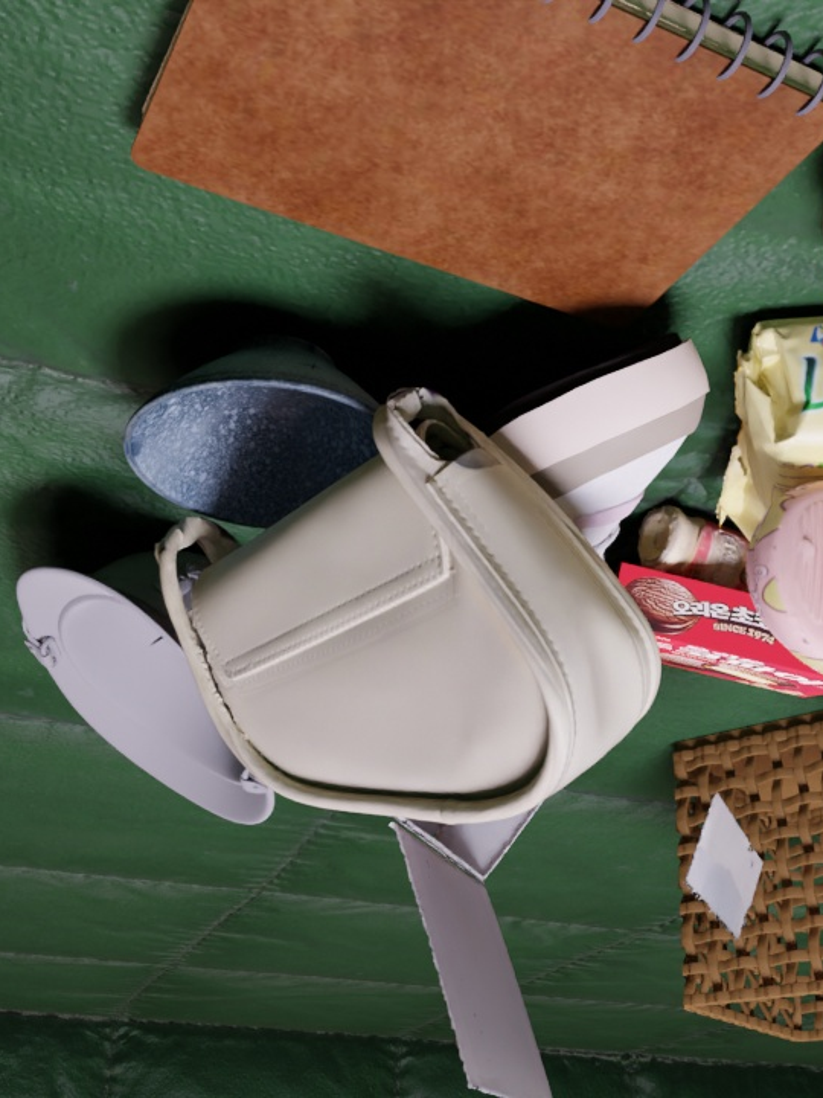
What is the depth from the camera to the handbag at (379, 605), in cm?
65.7
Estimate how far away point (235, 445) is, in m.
0.65
